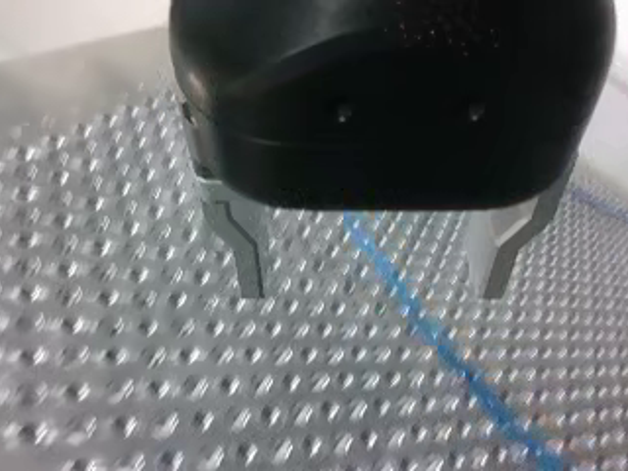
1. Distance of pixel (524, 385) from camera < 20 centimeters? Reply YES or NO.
NO
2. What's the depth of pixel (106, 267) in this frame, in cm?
25.3 centimeters
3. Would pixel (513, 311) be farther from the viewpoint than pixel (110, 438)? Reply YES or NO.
YES
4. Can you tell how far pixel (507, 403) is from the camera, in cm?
30.8 centimeters
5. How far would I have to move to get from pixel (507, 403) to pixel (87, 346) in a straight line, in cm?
20.9 centimeters
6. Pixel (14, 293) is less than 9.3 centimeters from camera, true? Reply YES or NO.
NO
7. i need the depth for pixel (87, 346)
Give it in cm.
22.0 centimeters
